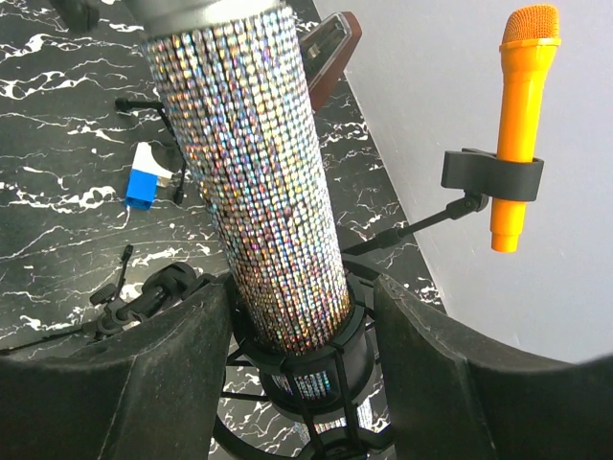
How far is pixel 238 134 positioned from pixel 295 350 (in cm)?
7.5

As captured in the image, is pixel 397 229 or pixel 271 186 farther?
pixel 397 229

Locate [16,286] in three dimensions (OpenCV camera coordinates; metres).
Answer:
(-0.317, 0.057, 0.405)

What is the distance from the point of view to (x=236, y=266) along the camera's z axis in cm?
11.8

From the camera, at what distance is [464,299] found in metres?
0.72

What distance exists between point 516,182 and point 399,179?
1.290 feet

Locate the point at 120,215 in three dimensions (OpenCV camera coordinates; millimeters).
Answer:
(-240, -24, 480)

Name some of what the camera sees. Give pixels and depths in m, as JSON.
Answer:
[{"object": "orange microphone", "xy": [518, 115], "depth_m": 0.356}, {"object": "shock mount", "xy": [330, 362], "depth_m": 0.129}]

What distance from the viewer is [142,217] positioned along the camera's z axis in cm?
49.3

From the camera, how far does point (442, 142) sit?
26.21 inches

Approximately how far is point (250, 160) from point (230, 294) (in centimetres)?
5.9

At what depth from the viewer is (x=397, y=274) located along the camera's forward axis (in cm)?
70.7

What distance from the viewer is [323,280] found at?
122 mm

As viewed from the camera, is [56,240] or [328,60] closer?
[56,240]

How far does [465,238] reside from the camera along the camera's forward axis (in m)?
0.68

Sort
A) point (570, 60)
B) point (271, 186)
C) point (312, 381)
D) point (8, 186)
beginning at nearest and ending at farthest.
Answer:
point (271, 186) < point (312, 381) < point (8, 186) < point (570, 60)

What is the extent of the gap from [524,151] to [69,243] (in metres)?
0.51

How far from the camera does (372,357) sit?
0.15m
